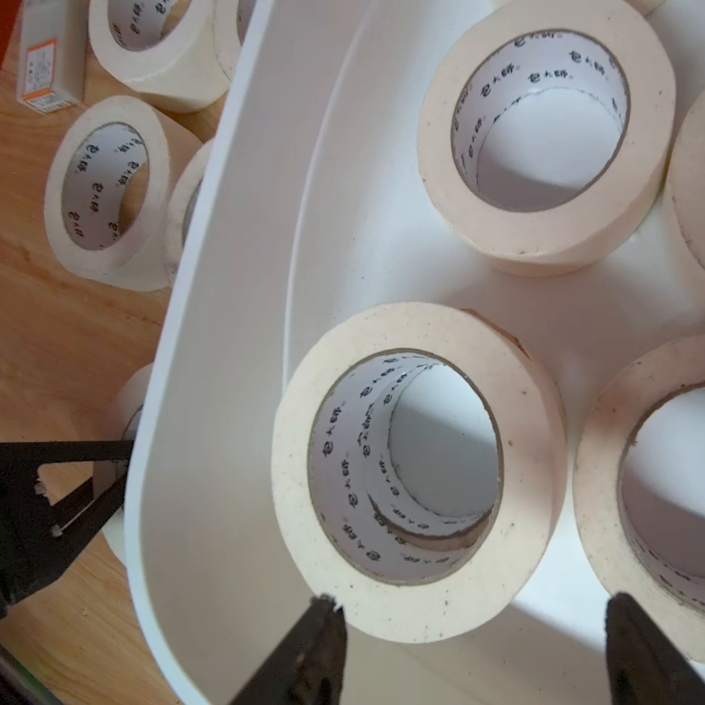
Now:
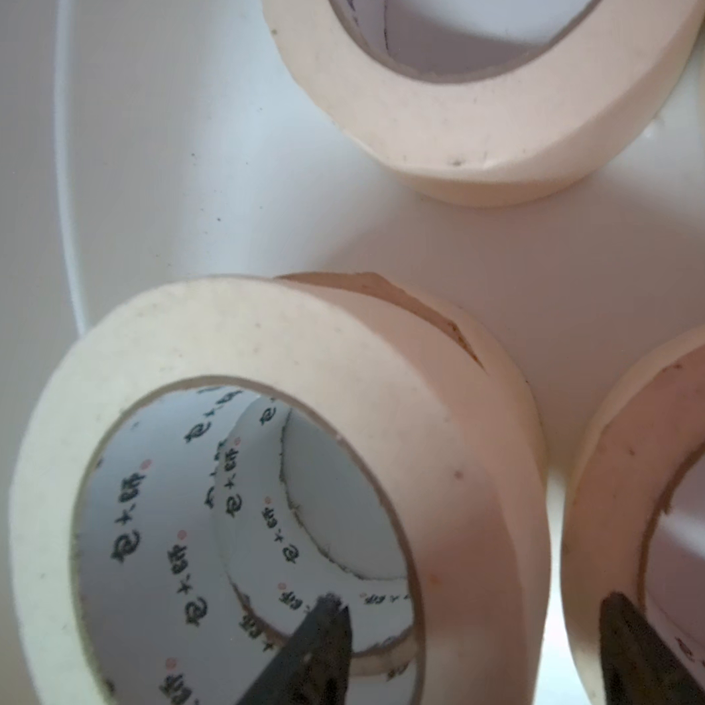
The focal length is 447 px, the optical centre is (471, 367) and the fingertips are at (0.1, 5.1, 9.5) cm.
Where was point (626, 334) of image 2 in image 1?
[617, 355]
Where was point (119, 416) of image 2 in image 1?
[347, 368]
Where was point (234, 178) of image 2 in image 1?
[375, 253]
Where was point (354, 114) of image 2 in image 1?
[465, 224]
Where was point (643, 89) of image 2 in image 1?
[623, 220]
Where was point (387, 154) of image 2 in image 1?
[483, 246]
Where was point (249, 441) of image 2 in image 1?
[376, 414]
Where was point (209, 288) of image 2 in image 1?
[404, 306]
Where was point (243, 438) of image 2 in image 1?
[375, 410]
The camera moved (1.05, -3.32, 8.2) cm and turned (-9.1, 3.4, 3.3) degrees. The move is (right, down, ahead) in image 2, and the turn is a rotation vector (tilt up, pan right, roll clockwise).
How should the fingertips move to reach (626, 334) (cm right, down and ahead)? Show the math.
Same point in image 1: (617, 355)
Lens distortion: small
Corrected for the turn = (617, 355) rotated by (9.1, -3.4, -3.3) degrees = (588, 276)
Disparity in y = 276 - 334 = -58 px
Pixels from centre = 276 - 367 = -91 px
Depth = (focal length * move down - pixels from centre * move ahead) / disparity = (447 * (-3.32) - (-91) * 8.2) / (-58) = (-1484.04 - (-746.2)) / (-58) = -737.84 / (-58) = 12.7 cm
Right of the camera = (x - centre x) * depth / focal length = (626 - 471) * 12.7 / 447 = 4.4 cm
Down from the camera = (y - centre y) * depth / focal length = (334 - 367) * 12.7 / 447 = -0.9 cm
From the fingertips = (right, down, depth) - fingertips = (4.4, -0.9, 12.7) - (0.1, 5.1, 9.5) = (4.3, -6.0, 3.2) cm
Between the fingers? no
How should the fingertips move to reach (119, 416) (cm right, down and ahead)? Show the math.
Same point in image 1: (347, 368)
Lens distortion: small
Corrected for the turn = (347, 368) rotated by (9.1, -3.4, -3.3) degrees = (315, 304)
Disparity in x = 315 - 119 = 196 px
Pixels from centre = 315 - 471 = -156 px
Depth = (focal length * move right - pixels from centre * move ahead) / disparity = (447 * 1.05 - (-156) * 8.2) / 196 = (469.35 - (-1279.2)) / 196 = 1748.55 / 196 = 8.9 cm
Right of the camera = (x - centre x) * depth / focal length = (119 - 471) * 8.9 / 447 = -7.0 cm
Down from the camera = (y - centre y) * depth / focal length = (416 - 367) * 8.9 / 447 = 1.0 cm
From the fingertips = (right, down, depth) - fingertips = (-7.0, 1.0, 8.9) - (0.1, 5.1, 9.5) = (-7.1, -4.1, -0.6) cm
Between the fingers? no
